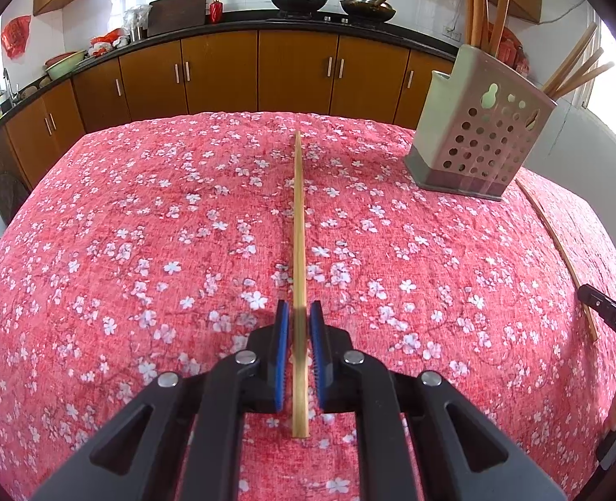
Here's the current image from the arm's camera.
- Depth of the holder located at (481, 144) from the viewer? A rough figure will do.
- Estimated at 18 cm.
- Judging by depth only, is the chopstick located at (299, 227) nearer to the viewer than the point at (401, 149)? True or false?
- True
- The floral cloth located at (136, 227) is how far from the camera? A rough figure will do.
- Around 16 cm.
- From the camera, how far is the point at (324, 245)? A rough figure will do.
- Its depth is about 16 cm.
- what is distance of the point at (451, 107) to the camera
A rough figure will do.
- Its depth is about 16 cm.
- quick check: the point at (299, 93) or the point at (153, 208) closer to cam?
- Going with the point at (153, 208).
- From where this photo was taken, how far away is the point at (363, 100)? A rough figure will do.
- About 117 cm.
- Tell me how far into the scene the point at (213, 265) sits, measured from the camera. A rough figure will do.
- That's 15 cm.
